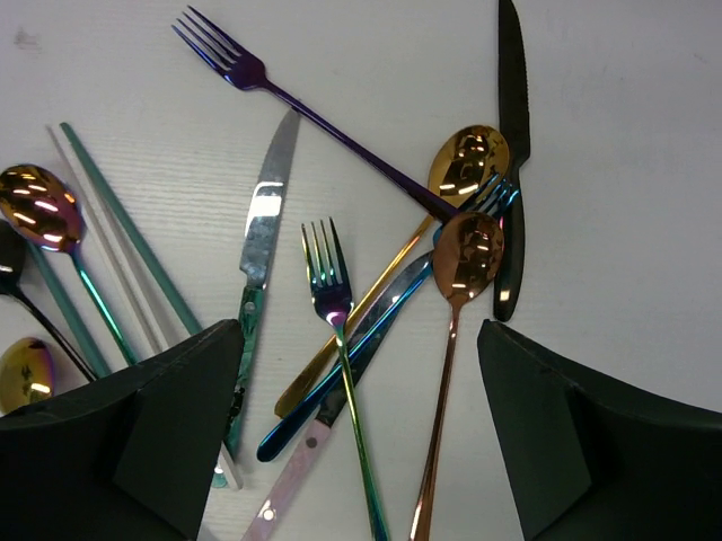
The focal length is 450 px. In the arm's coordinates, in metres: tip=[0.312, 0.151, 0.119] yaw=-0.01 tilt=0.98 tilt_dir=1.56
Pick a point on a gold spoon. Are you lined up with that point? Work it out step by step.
Gold spoon: pixel (468, 158)
Where the gripper would land if lowered straight down: (359, 328)
Gap right in the picture ≈ 0.062 m
Gap up in the picture ≈ 0.096 m
Picture right, in the arm's axes = (cos(yaw), sin(yaw)) = (cos(-0.01), sin(-0.01)) = (1.000, -0.010)
Picture up, in the arm's axes = (-sin(yaw), cos(yaw)) = (0.010, 1.000)
Move = gap right × picture right + gap up × picture up = 0.062 × (1.000, -0.010) + 0.096 × (0.010, 1.000) = (0.063, 0.095) m
Target = tip + move = (0.312, 0.151) + (0.063, 0.095) = (0.375, 0.246) m
Length of the move = √(0.063² + 0.095²) = 0.114 m
Lined up (within 0.02 m)? 0.114 ≥ 0.02, so no
